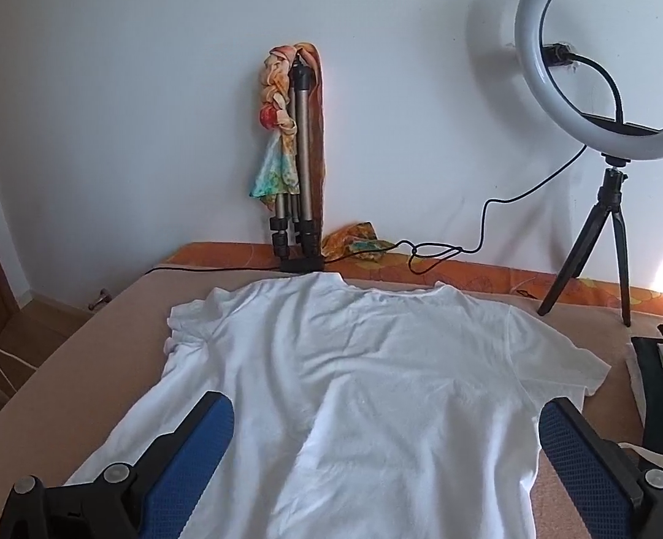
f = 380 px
Prompt: What is the Euclidean distance between the spot at [227, 383] and the spot at [402, 336] (millimetres)?
Response: Roughly 202mm

Prompt: What's the as-the-crow-flies distance from the spot at [430, 476] to the spot at [435, 139] (millimetres)?
Response: Roughly 429mm

Prompt: What distance is the spot at [359, 305] from the camera at (millimetres)?
Response: Roughly 478mm

Prompt: Which is at less depth: the spot at [440, 123] or the spot at [227, 383]?
Response: The spot at [227, 383]

